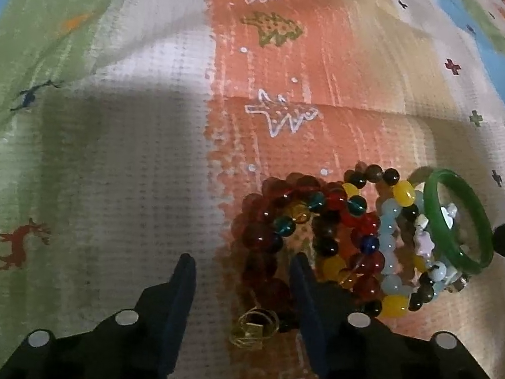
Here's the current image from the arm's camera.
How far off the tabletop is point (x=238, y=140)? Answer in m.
0.000
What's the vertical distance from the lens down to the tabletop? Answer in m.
0.135
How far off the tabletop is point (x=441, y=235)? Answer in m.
0.019
